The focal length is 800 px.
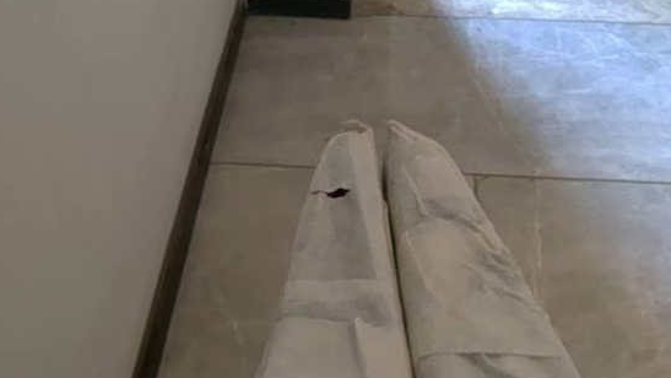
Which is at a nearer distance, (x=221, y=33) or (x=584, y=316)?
(x=584, y=316)

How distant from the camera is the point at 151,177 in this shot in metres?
0.871

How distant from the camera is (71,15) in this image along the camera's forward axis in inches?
24.33

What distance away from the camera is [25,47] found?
1.775 feet

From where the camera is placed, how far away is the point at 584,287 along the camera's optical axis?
96.2 centimetres

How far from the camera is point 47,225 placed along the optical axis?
23.34 inches

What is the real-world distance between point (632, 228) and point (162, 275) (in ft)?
1.919

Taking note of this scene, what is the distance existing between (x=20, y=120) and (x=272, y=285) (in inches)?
18.90

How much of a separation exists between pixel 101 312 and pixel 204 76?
1.510 feet

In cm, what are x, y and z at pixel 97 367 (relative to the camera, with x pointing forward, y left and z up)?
(72.2, 21.7, -16.2)

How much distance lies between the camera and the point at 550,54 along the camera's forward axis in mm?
1281

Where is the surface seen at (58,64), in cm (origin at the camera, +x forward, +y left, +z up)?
(60.0, 21.0, 9.4)

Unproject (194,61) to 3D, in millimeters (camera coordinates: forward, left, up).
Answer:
(1043, 185, 165)

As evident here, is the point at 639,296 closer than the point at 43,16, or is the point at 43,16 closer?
the point at 43,16

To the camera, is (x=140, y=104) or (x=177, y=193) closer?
(x=140, y=104)

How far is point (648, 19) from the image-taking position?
4.425 ft

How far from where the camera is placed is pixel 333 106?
1.200 m

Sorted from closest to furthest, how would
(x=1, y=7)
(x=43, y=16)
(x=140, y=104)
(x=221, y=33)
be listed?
(x=1, y=7) → (x=43, y=16) → (x=140, y=104) → (x=221, y=33)

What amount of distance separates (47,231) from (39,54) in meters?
0.131

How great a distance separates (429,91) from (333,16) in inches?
9.85

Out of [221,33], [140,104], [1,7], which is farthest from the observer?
[221,33]

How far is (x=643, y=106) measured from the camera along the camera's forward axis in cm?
119.1

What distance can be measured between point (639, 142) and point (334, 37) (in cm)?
50.1
